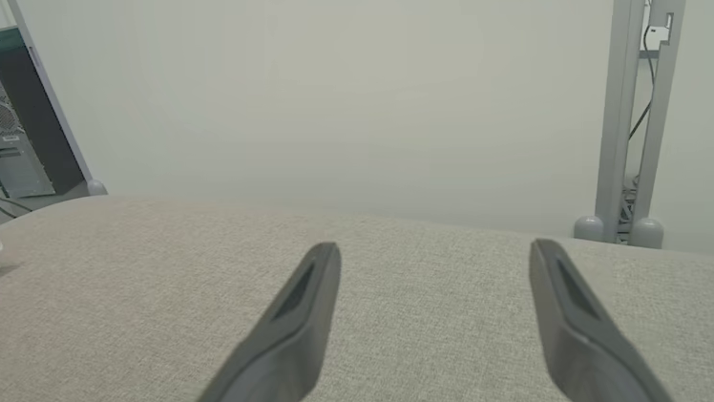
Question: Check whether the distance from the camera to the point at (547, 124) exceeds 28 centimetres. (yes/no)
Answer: Yes

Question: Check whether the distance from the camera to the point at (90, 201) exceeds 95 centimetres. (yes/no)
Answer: No

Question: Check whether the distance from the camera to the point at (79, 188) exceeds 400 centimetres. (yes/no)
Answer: No

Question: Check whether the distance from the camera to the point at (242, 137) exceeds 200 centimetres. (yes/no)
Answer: No

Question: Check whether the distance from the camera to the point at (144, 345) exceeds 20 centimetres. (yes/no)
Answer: Yes

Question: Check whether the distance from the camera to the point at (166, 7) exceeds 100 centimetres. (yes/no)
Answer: No

